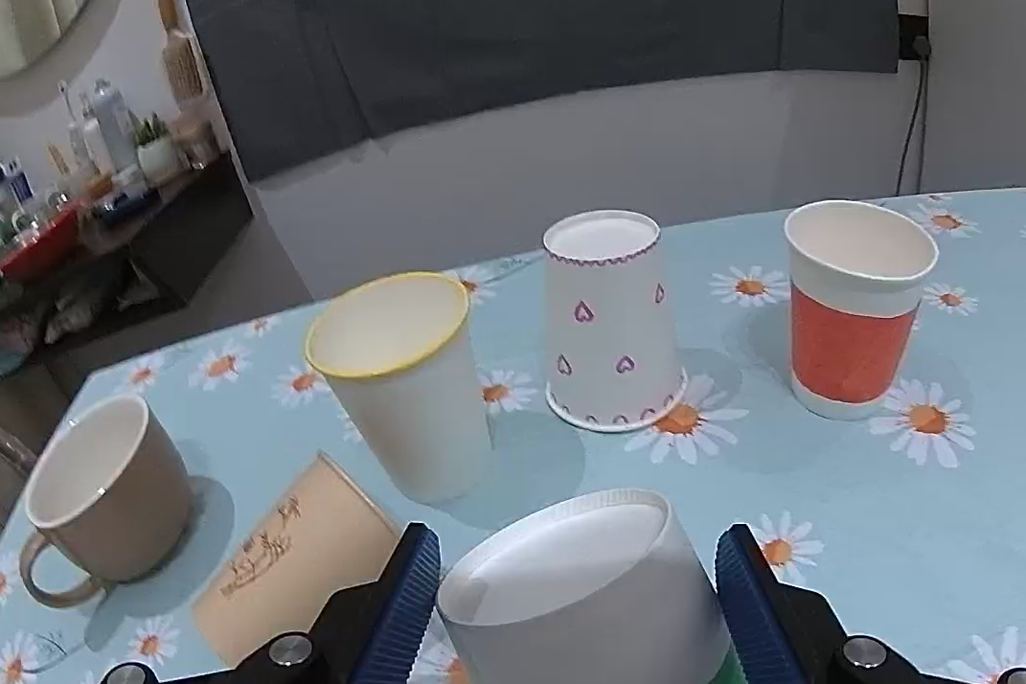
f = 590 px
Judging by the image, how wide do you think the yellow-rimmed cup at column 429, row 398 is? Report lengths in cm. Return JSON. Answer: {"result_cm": 6}
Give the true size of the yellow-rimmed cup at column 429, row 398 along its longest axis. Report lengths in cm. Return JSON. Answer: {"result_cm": 10}
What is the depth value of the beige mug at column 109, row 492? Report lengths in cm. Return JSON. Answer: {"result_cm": 21}
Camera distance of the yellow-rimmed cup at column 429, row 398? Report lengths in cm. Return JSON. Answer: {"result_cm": 23}
